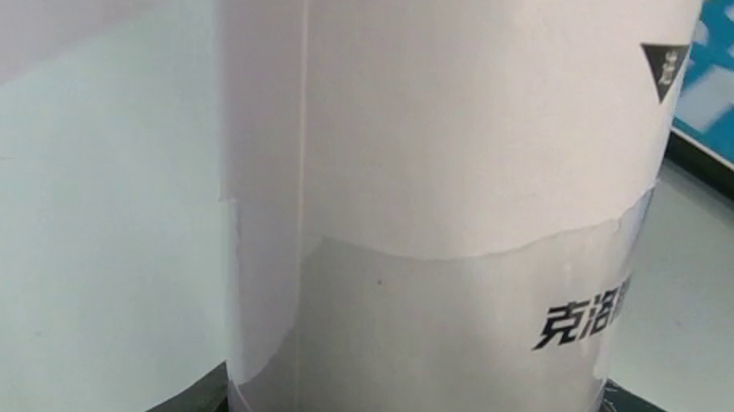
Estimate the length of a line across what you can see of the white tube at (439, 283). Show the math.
Physical size ≈ 5.6 cm
Opposite edges: (228, 283), (628, 283)
Size in the image = 628 - 228 = 400 px
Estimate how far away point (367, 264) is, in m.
0.072
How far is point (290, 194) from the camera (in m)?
0.072
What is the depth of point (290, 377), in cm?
8.3
